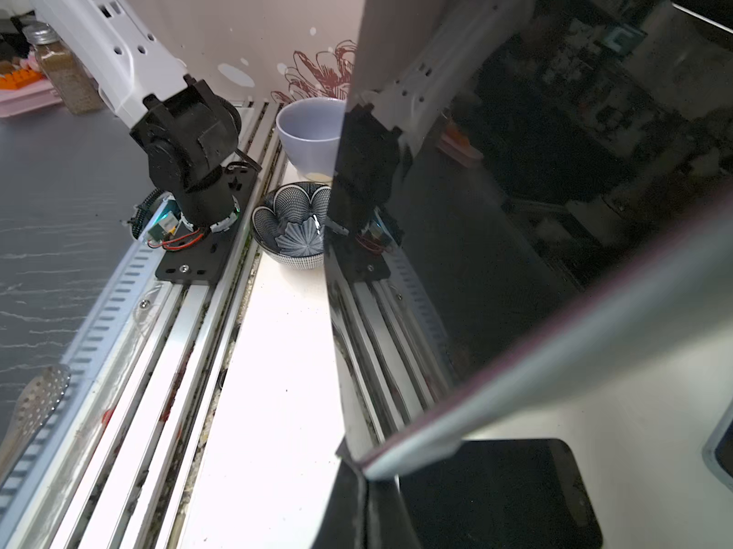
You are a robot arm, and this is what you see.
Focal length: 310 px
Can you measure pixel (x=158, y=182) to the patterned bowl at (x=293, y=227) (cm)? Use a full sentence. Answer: From pixel (x=158, y=182) to the patterned bowl at (x=293, y=227) it is 14.8cm.
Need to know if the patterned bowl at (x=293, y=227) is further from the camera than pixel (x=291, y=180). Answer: no
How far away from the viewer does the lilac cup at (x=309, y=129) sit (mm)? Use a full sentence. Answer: The estimated depth of the lilac cup at (x=309, y=129) from the camera is 464mm.
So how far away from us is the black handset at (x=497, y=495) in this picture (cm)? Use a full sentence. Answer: From the lens, the black handset at (x=497, y=495) is about 24.3cm away.
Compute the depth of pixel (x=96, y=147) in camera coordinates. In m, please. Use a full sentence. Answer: Looking through the camera, pixel (x=96, y=147) is about 0.495m away.
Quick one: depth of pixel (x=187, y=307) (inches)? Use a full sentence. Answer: The depth of pixel (x=187, y=307) is 13.3in.
